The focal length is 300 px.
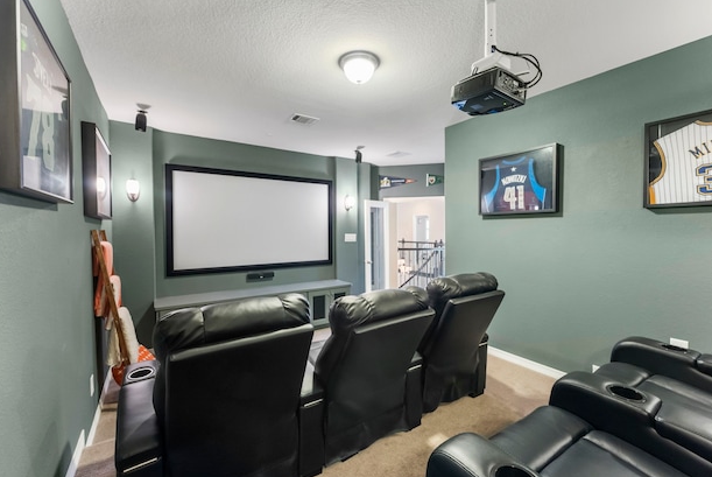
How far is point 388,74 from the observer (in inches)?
100

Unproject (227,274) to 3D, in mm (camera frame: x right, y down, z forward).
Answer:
(-1865, 524, 4437)

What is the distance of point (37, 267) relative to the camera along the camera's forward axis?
1.36m

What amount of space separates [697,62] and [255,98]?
352 cm

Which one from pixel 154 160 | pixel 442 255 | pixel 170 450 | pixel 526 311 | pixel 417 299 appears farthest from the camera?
pixel 442 255

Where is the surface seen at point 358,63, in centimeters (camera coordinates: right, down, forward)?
(2, -130, 226)

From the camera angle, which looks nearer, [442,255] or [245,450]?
[245,450]

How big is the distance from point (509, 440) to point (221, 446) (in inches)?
49.6

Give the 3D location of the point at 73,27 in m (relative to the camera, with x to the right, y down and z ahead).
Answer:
(-1.77, -1.33, 1.91)

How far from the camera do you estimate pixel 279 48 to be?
218cm

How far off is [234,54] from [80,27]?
2.96 ft

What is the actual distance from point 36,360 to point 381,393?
1.70 m

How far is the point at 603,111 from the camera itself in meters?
2.64

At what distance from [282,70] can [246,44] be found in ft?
1.26

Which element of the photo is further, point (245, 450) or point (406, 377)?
point (406, 377)

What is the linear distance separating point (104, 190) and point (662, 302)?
4.69 metres

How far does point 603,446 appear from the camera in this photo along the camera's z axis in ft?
4.28

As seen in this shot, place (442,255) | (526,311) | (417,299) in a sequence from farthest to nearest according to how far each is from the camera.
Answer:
(442,255)
(526,311)
(417,299)

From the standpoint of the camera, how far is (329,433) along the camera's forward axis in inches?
70.0

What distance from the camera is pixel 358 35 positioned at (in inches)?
80.3

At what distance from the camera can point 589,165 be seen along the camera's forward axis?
2740 millimetres

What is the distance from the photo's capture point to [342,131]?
4.02 m

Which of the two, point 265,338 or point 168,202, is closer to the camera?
point 265,338
